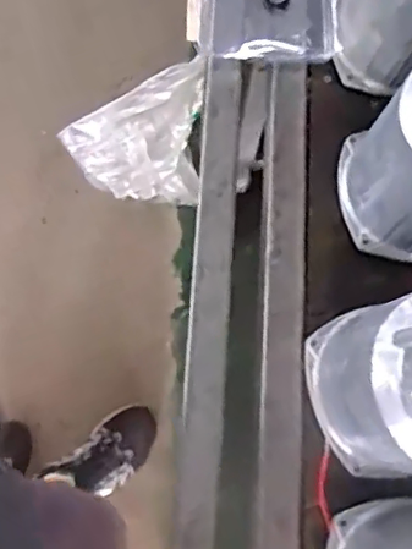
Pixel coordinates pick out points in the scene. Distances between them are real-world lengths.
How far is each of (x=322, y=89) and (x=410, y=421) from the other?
0.364 meters

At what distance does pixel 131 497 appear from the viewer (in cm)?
146.8

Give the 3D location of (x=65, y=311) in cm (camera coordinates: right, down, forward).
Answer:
(-30.7, 7.3, 150.2)

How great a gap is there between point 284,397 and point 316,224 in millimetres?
160

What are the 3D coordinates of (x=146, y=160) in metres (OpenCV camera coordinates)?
(-0.119, -0.226, 1.329)

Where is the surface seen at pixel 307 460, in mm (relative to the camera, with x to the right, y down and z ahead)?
(82, 149, 621)

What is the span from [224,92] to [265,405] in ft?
0.967

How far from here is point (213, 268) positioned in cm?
64.4

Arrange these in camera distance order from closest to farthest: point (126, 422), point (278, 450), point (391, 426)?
1. point (391, 426)
2. point (278, 450)
3. point (126, 422)

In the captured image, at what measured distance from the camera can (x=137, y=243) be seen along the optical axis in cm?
148.5

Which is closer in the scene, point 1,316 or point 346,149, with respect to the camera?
point 346,149

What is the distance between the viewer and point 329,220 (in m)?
0.663

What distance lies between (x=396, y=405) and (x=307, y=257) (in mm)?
222

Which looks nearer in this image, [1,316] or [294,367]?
[294,367]

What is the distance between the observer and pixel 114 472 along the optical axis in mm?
1342

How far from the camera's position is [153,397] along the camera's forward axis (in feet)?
4.644

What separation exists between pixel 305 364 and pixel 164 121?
2.632 ft

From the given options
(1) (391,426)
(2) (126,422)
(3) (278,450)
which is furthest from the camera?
(2) (126,422)

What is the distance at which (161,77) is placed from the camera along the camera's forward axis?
1.284 meters

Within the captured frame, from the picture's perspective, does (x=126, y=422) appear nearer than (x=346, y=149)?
No

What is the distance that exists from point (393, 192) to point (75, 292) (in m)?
1.043

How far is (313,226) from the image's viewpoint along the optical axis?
2.169 feet

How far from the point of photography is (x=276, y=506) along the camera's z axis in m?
0.608
